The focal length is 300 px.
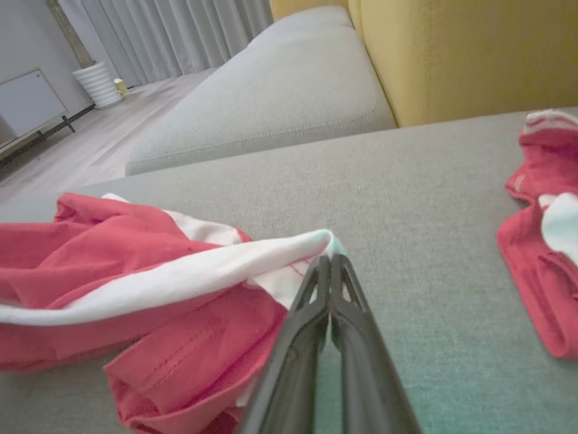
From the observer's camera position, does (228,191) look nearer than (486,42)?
Yes

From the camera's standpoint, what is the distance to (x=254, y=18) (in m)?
3.320

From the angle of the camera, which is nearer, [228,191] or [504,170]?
[504,170]

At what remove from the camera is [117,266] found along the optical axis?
0.479ft

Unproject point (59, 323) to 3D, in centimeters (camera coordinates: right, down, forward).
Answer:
(-9.5, 4.5, 12.9)

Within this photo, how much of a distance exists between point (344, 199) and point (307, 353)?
0.620ft

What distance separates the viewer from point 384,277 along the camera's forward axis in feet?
0.572

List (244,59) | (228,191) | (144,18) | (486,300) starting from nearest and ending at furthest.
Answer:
(486,300), (228,191), (244,59), (144,18)

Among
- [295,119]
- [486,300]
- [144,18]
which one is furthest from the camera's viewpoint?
[144,18]

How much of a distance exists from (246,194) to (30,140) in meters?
3.071

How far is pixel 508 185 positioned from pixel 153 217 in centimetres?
24.2

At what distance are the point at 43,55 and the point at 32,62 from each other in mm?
146

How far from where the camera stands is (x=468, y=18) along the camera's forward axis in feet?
1.192

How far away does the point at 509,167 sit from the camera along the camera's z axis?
0.229 metres

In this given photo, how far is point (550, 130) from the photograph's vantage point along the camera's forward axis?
16.1cm

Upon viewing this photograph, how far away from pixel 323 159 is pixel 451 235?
0.562 feet

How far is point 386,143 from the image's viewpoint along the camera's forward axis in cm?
32.4

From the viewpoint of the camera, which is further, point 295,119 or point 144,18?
point 144,18

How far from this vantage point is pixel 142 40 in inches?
141.12

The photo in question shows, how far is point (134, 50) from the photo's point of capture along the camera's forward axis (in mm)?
3655

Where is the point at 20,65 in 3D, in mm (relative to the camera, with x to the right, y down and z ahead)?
(-2177, -1228, 2661)

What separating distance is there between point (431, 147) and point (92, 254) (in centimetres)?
28.9

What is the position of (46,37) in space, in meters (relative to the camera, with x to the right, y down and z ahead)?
(-2.149, -1.592, 2.917)
